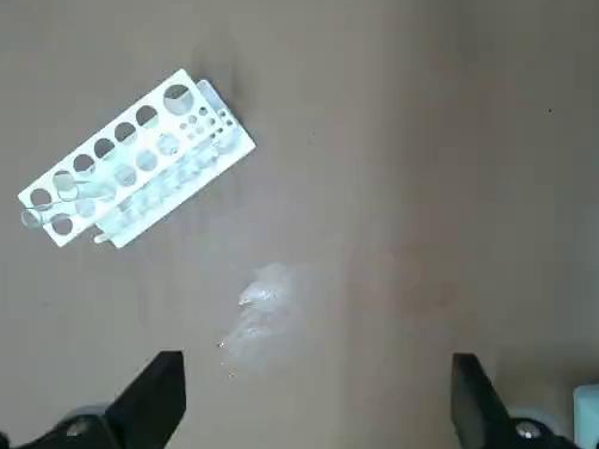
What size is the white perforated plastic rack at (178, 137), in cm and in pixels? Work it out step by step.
Real size ≈ 23.8 cm
Opposite edges: (49, 234), (225, 103)
Size in the image = √((225 - 49)² + (234 - 103)²) = 219 px
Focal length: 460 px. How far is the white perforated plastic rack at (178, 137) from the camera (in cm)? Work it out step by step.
Depth = focal length · real size / size in the image = 460 · 23.8 / 219 = 50.0 cm
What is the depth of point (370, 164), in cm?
57.5
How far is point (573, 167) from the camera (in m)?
0.579
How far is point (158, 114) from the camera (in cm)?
47.0
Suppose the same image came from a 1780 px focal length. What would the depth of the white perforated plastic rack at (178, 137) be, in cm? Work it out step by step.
Depth = focal length · real size / size in the image = 1780 · 23.8 / 219 = 193.4 cm
